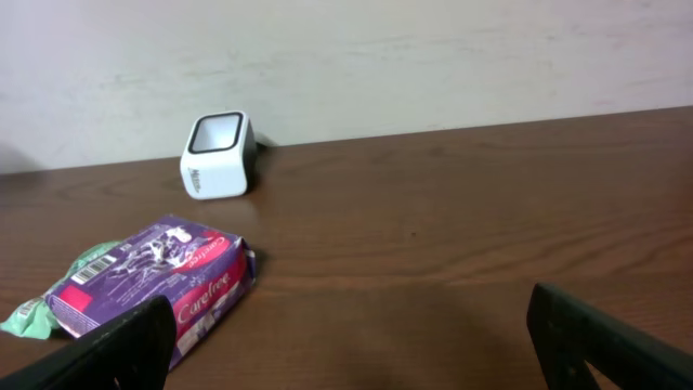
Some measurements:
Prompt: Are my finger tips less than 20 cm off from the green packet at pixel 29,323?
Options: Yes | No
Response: No

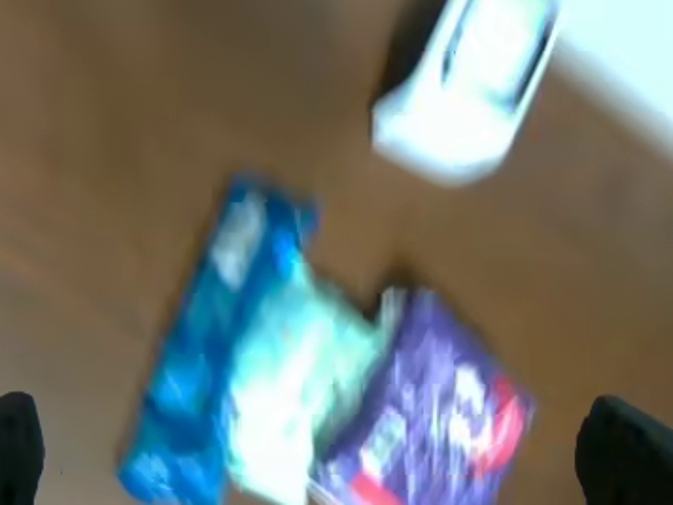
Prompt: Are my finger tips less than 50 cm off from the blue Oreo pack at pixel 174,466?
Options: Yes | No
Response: Yes

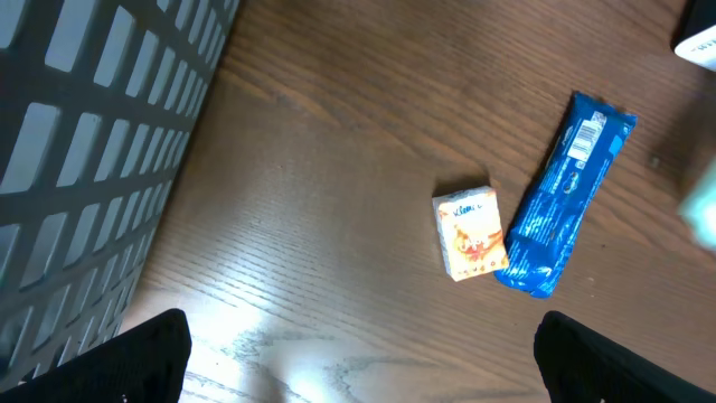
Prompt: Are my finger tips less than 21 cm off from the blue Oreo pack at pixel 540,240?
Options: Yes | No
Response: No

